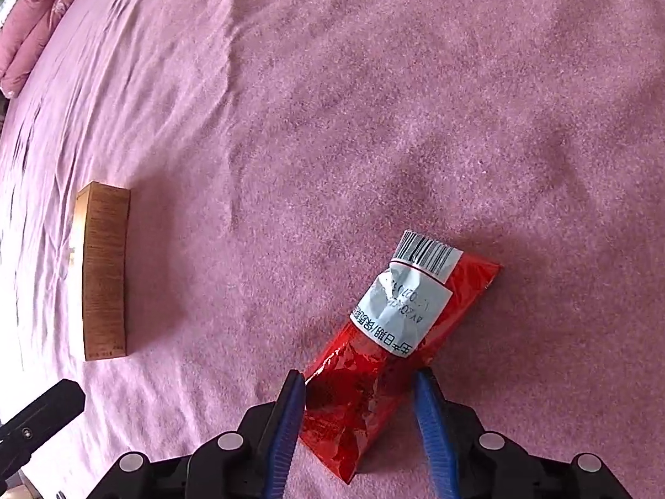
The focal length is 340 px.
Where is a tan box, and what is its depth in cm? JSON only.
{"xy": [95, 281], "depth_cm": 18.0}
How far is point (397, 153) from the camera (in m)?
0.129
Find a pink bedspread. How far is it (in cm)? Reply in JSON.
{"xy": [542, 97], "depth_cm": 10.6}
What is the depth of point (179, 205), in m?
0.178
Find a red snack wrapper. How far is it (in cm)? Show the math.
Location: (358, 381)
Edges: (348, 321), (416, 369)
Span in the image = √((416 − 348)² + (369 − 321)²) = 83 px
True span ≈ 3.0 cm
Distance from the camera = focal length × true span / span in the image = 340 × 3.0 / 83 = 12.3 cm
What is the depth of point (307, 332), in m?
0.146
